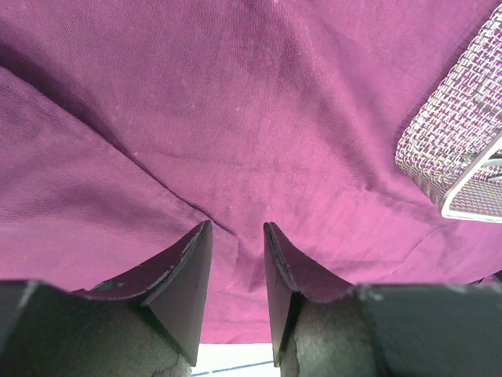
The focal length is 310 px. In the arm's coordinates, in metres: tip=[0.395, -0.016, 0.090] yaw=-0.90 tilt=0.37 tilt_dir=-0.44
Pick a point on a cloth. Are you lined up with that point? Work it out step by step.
Cloth: at (236, 94)
Where the gripper would land: (210, 157)
Offset right in the image ≈ 0.018 m
Offset up in the image ≈ 0.039 m
Image right, in the arm's axes = (cos(yaw), sin(yaw)) = (cos(-0.90), sin(-0.90)) = (0.622, -0.783)
Image up, in the arm's axes = (-sin(yaw), cos(yaw)) = (0.783, 0.622)
Move = offset right × image right + offset up × image up = 0.018 × (0.622, -0.783) + 0.039 × (0.783, 0.622) = (0.042, 0.010) m
Target = tip + move = (0.395, -0.016) + (0.042, 0.010) = (0.437, -0.006) m
Distance to move = √(0.042² + 0.010²) = 0.043 m
Lined up (within 0.02 m)? 0.043 ≥ 0.02, so no
